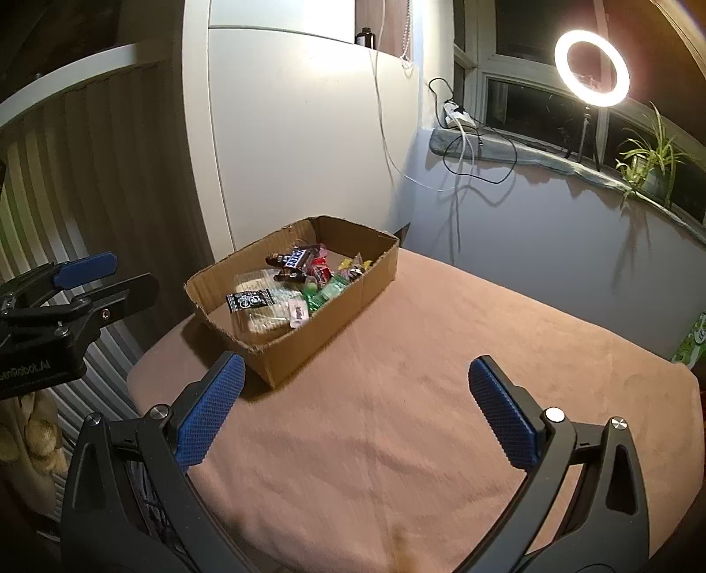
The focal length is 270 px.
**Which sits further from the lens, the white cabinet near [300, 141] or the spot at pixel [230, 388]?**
the white cabinet near [300, 141]

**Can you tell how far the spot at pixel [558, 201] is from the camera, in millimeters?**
555 millimeters

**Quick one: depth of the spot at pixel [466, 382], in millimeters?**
250 millimeters

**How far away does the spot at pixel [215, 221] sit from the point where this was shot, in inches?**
12.8 inches

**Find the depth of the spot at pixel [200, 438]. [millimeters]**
64 millimeters

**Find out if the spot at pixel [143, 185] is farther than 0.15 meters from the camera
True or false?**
true

